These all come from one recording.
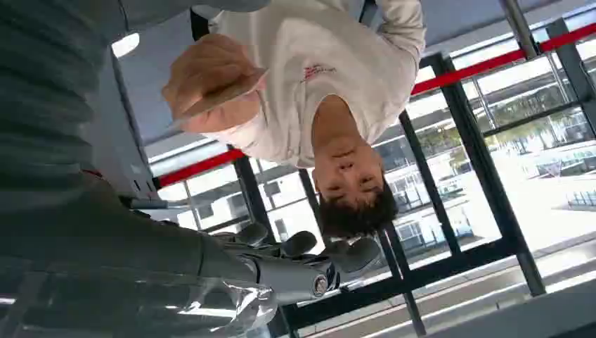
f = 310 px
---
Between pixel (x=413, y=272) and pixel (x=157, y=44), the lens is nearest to pixel (x=157, y=44).
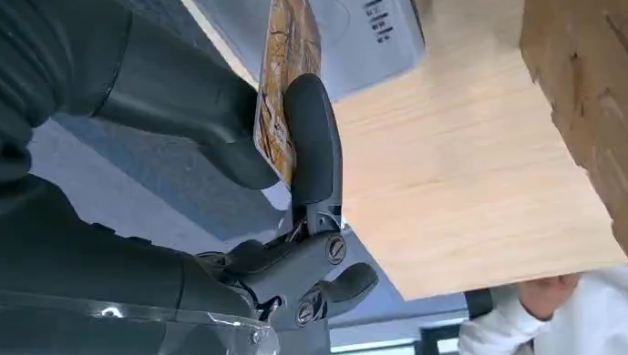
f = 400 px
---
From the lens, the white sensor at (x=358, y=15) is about 0.18 m away.
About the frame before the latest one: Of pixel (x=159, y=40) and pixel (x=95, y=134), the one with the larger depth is pixel (x=159, y=40).
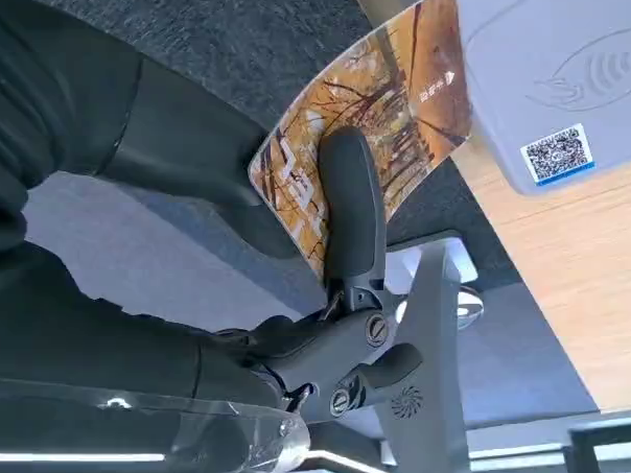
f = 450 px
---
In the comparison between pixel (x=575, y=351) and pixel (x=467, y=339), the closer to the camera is pixel (x=575, y=351).
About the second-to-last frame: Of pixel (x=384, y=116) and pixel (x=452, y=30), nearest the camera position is pixel (x=452, y=30).
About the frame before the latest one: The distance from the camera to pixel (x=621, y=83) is 0.13 m.
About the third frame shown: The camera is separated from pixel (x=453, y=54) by 0.14 m.
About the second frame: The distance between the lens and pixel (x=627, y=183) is 0.14 m.
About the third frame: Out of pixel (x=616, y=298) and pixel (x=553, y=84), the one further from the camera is pixel (x=616, y=298).
